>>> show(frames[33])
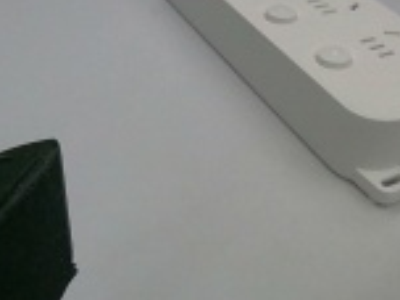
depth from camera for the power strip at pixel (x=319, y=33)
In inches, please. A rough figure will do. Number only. 10
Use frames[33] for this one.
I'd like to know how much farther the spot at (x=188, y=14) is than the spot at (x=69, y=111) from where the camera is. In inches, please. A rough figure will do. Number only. 2
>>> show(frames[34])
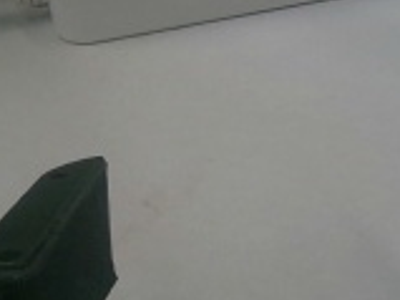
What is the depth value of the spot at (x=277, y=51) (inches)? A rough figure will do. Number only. 10
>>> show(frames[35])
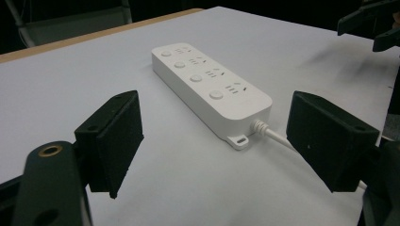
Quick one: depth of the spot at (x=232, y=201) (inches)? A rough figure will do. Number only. 7
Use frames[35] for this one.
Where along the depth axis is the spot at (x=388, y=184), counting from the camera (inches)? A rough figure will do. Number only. 2
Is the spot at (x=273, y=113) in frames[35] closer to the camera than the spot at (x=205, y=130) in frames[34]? No
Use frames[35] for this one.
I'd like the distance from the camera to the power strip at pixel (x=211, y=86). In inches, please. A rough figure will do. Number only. 10
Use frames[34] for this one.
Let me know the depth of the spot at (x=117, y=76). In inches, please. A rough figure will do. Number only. 10
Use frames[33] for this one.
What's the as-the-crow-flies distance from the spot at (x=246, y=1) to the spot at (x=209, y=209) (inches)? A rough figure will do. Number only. 4
